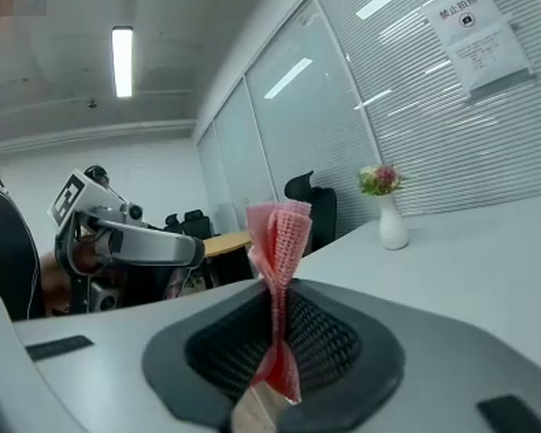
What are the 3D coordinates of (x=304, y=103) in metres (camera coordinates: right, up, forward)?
(0.264, 0.877, 1.434)

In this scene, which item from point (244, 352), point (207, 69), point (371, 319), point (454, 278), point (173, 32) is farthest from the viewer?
point (207, 69)

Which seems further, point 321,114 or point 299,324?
point 321,114

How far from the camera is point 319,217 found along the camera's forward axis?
140.2 centimetres

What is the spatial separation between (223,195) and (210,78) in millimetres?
1888

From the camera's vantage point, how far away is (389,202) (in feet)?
2.26

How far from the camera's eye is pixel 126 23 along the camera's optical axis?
5.715 ft

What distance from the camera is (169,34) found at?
2166 mm

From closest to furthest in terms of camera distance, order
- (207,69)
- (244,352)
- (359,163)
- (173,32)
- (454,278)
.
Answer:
(244,352)
(454,278)
(359,163)
(173,32)
(207,69)

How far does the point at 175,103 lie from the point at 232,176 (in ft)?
7.76

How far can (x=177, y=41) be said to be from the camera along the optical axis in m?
2.33

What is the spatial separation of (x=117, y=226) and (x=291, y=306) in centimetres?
16.0

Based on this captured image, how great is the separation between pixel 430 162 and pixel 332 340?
1153mm

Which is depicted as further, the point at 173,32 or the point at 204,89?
the point at 204,89

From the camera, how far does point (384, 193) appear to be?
26.88 inches

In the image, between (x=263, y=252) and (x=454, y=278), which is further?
(x=454, y=278)

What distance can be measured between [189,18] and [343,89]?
2.66 meters

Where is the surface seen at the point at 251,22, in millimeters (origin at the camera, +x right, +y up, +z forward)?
(-236, 2016, 1594)

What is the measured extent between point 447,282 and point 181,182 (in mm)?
4274

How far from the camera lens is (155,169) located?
377.4 centimetres

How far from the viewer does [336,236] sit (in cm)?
155.2

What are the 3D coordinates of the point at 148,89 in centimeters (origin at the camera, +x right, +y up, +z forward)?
(-237.6, 231.1, 315.5)

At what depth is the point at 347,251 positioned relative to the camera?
2.821 feet
